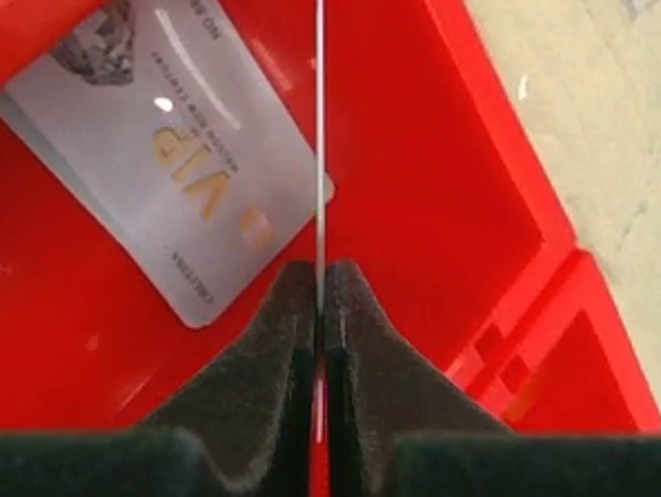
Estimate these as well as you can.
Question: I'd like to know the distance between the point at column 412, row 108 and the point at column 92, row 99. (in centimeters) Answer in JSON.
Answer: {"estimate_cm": 7.1}

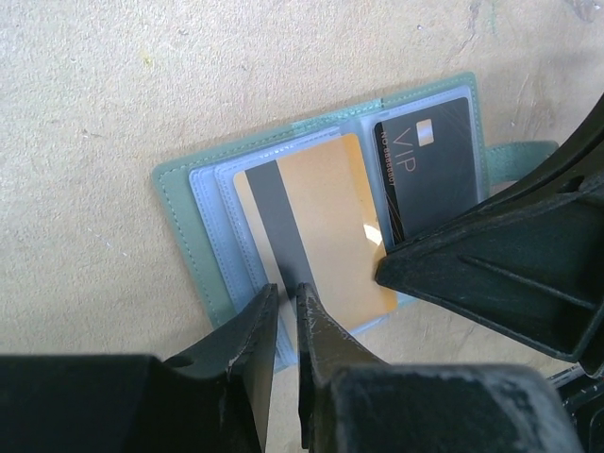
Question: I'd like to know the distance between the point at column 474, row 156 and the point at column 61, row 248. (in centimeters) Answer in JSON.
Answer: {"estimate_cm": 18.6}

